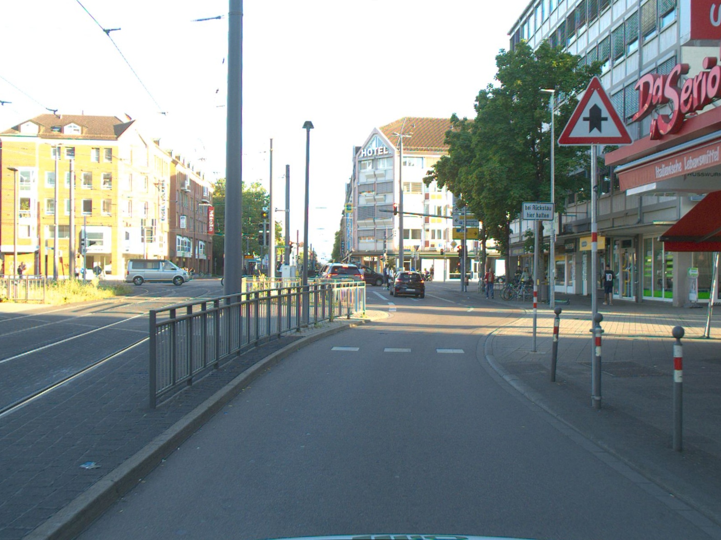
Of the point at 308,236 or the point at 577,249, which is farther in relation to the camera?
the point at 577,249

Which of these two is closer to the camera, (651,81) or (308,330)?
(651,81)

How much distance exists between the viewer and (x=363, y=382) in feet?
32.9

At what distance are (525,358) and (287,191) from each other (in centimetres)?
2652

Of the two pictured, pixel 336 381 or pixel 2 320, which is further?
pixel 2 320

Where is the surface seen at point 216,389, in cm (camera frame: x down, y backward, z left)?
(133, -852, 168)

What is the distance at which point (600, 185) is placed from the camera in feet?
126

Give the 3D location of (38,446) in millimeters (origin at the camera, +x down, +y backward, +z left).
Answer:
(1358, -5906, 2595)

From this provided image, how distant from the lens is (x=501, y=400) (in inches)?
343

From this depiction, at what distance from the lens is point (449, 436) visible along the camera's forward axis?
6823mm

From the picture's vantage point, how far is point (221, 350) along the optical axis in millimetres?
10115

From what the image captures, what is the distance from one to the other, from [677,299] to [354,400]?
966 inches

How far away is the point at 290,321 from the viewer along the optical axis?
1500 cm

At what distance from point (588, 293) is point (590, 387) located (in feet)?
109

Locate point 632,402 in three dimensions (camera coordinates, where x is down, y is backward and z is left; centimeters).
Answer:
(145, -827, -310)

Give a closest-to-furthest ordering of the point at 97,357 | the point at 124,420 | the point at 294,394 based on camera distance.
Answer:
the point at 124,420 < the point at 294,394 < the point at 97,357

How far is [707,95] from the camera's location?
31.7 ft

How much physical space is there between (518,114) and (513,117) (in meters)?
0.28

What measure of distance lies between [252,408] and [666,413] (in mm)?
4463

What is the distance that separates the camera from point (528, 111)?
109 feet

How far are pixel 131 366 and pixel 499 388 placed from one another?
207 inches

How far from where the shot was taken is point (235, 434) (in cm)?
689

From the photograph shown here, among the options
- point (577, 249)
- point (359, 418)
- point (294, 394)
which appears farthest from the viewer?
point (577, 249)
